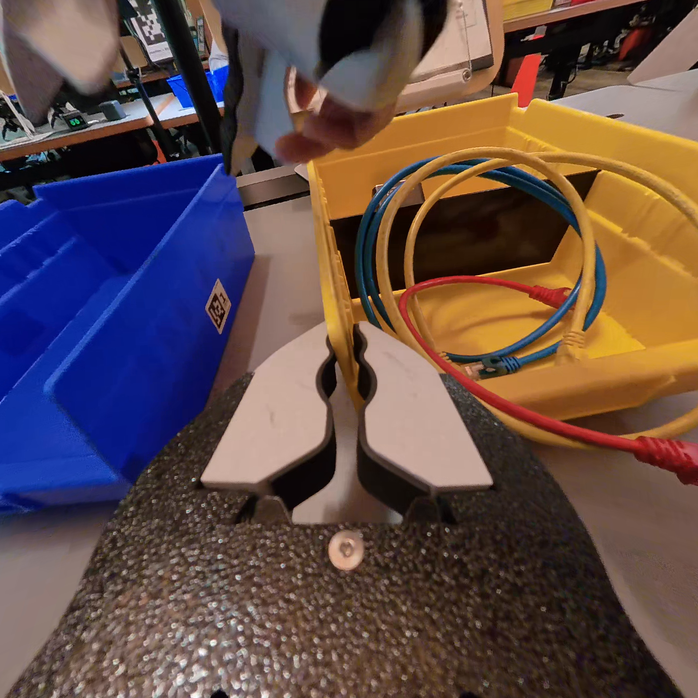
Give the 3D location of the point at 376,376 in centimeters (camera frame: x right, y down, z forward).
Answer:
(0.9, 0.9, 9.3)

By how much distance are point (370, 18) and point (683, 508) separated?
9.20 inches

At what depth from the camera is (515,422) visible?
117 mm

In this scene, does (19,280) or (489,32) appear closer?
(19,280)

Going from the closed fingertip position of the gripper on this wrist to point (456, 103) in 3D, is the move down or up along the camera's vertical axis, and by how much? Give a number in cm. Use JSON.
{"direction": "up", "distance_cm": 77.5}

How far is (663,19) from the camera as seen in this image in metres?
2.448

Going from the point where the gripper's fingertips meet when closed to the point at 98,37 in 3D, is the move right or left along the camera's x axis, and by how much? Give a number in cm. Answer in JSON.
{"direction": "left", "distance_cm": 7.7}

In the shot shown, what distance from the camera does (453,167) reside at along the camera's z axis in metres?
0.197

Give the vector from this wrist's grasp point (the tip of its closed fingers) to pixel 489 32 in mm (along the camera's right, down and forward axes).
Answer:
(183, -399, 236)

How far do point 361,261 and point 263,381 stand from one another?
126mm

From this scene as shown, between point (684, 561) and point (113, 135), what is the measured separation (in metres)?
2.002

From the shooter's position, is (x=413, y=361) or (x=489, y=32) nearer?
(x=413, y=361)

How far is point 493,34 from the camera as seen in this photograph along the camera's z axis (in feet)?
1.249

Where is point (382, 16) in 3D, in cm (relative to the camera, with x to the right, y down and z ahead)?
(1.0, -9.4, 8.3)

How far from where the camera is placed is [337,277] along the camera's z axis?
0.477 feet

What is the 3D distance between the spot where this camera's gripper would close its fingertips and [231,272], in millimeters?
182

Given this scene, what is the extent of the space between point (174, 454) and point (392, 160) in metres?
0.333

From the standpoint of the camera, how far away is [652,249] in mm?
179

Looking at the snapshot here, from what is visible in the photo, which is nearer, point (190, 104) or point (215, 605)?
point (215, 605)

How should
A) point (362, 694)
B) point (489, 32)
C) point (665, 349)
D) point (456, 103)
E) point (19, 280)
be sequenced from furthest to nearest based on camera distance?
point (456, 103) → point (489, 32) → point (19, 280) → point (665, 349) → point (362, 694)

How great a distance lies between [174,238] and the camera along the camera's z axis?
182 millimetres

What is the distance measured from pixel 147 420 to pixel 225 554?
5.19 inches

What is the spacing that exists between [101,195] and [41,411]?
0.735ft

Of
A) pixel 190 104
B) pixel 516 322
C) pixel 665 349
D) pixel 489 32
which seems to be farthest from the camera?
pixel 190 104

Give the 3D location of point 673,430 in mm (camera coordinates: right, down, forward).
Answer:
(139, 35, 126)

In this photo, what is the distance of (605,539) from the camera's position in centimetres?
13.5

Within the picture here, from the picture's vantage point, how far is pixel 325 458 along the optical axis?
2.78 inches
